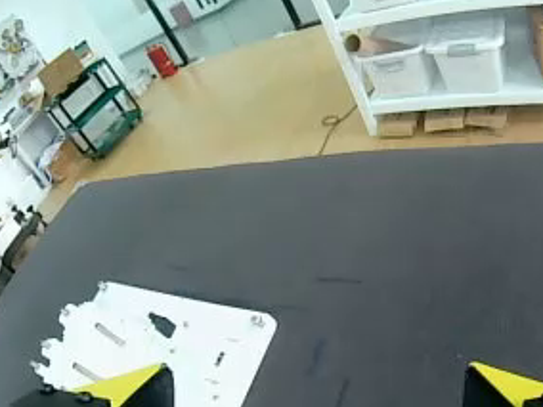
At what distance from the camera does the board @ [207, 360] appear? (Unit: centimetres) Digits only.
35.6
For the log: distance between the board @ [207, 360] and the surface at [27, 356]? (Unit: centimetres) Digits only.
39.6
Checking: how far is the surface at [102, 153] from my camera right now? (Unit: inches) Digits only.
123.4
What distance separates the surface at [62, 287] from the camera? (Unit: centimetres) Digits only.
61.9
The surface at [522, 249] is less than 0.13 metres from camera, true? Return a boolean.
false
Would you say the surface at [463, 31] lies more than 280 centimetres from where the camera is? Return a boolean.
false
